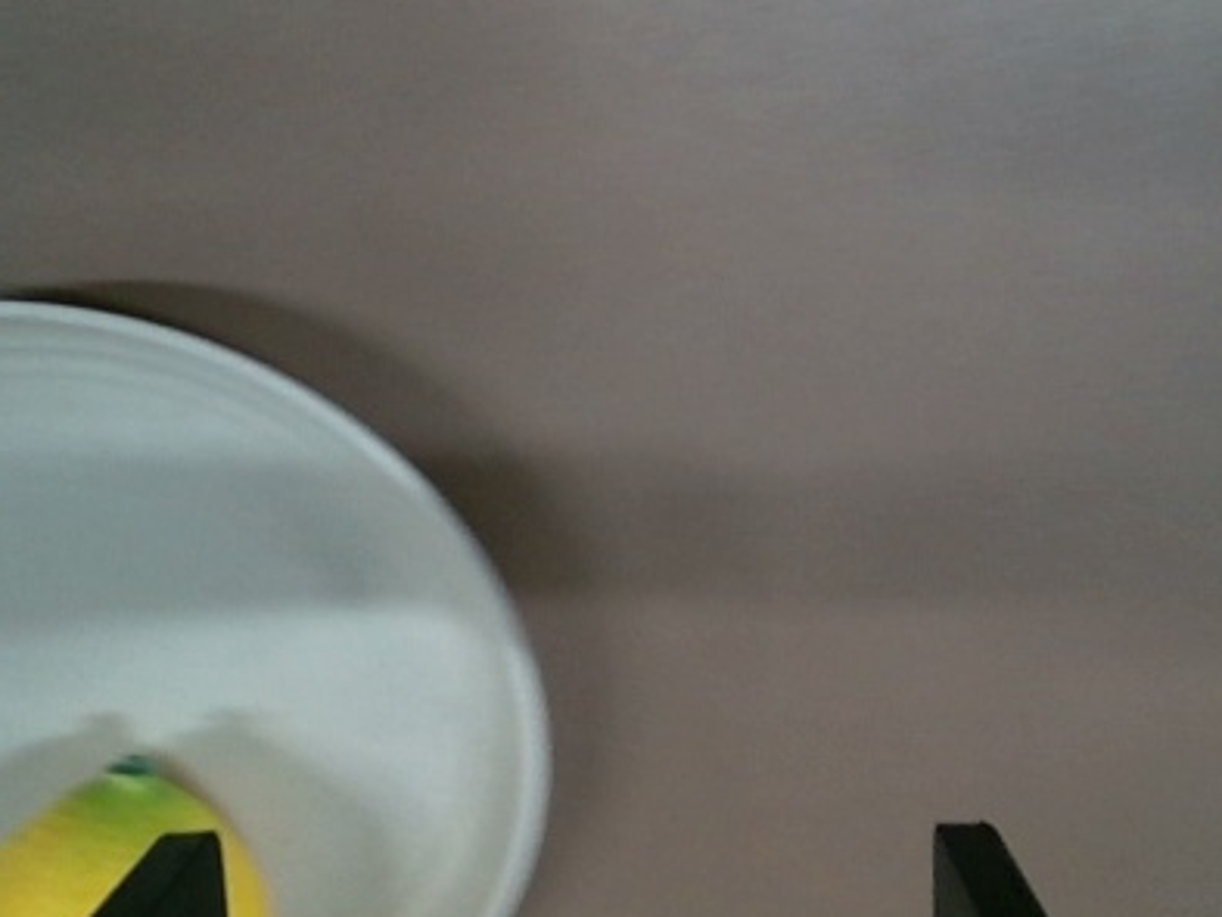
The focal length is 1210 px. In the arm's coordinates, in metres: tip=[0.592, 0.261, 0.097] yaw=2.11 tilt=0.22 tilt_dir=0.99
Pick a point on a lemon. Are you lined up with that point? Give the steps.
Lemon: pixel (45, 881)
Going straight down, the gripper lands at: (562, 523)
Gap right in the image ~ -0.105 m
Gap up in the image ~ -0.053 m
Image right, in the arm's axes = (cos(yaw), sin(yaw)) = (cos(2.11), sin(2.11)) = (-0.513, 0.858)
Image up, in the arm's axes = (-sin(yaw), cos(yaw)) = (-0.858, -0.513)
Move = gap right * image right + gap up * image up = -0.105 * (-0.513, 0.858) + (-0.053) * (-0.858, -0.513) = (0.099, -0.063) m
Goal = tip + move = (0.592, 0.261) + (0.099, -0.063) = (0.691, 0.198) m
Length of the move = sqrt(0.099**2 + (-0.063)**2) = 0.117 m
Lined up (within 0.02 m)? 0.117 >= 0.02, so no
